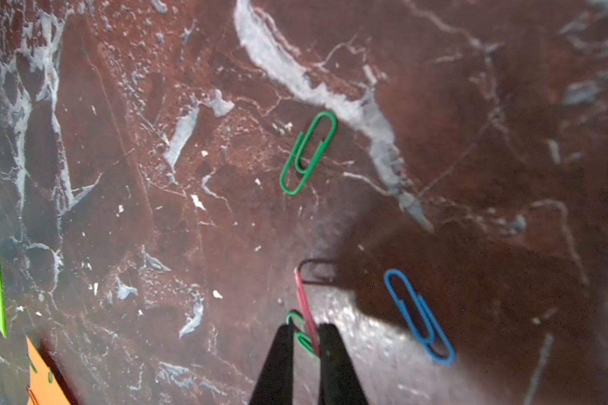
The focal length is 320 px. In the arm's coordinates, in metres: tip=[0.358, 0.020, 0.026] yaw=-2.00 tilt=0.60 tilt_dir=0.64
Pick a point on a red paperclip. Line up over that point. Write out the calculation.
Red paperclip: pixel (304, 302)
Where the gripper would land: (330, 310)
Error right in the image ≈ -0.009 m
Error up in the image ≈ -0.001 m
Image right, in the arm's axes = (cos(yaw), sin(yaw)) = (cos(-2.00), sin(-2.00)) = (-0.416, -0.909)
Image up, in the arm's axes = (-sin(yaw), cos(yaw)) = (0.909, -0.416)
Move = error right × image right + error up × image up = -0.009 × (-0.416, -0.909) + (-0.001) × (0.909, -0.416) = (0.003, 0.009) m
Goal = tip + move = (0.358, 0.020) + (0.003, 0.009) = (0.361, 0.029) m
Length of the move = √(0.003² + 0.009²) = 0.009 m
Lined up to begin with (within 0.02 m)? 0.009 < 0.02, so yes
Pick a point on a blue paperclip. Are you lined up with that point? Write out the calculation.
Blue paperclip: pixel (418, 317)
Where the gripper would land: (330, 310)
Error right in the image ≈ 0.029 m
Error up in the image ≈ 0.008 m, ignoring height (the point only appears below the landing spot because of the viewpoint)
Image right, in the arm's axes = (cos(yaw), sin(yaw)) = (cos(-2.00), sin(-2.00)) = (-0.416, -0.909)
Image up, in the arm's axes = (-sin(yaw), cos(yaw)) = (0.909, -0.416)
Move = error right × image right + error up × image up = 0.029 × (-0.416, -0.909) + 0.008 × (0.909, -0.416) = (-0.005, -0.030) m
Goal = tip + move = (0.358, 0.020) + (-0.005, -0.030) = (0.353, -0.010) m
Length of the move = √((-0.005)² + (-0.030)²) = 0.030 m
Lined up (within 0.02 m)? 0.030 ≥ 0.02, so no
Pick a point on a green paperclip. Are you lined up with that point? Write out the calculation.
Green paperclip: pixel (308, 152)
Where the gripper would land: (330, 310)
Error right in the image ≈ -0.007 m
Error up in the image ≈ 0.052 m
Image right, in the arm's axes = (cos(yaw), sin(yaw)) = (cos(-2.00), sin(-2.00)) = (-0.416, -0.909)
Image up, in the arm's axes = (-sin(yaw), cos(yaw)) = (0.909, -0.416)
Move = error right × image right + error up × image up = -0.007 × (-0.416, -0.909) + 0.052 × (0.909, -0.416) = (0.050, -0.015) m
Goal = tip + move = (0.358, 0.020) + (0.050, -0.015) = (0.408, 0.005) m
Length of the move = √(0.050² + (-0.015)²) = 0.052 m
Lined up (within 0.02 m)? 0.052 ≥ 0.02, so no
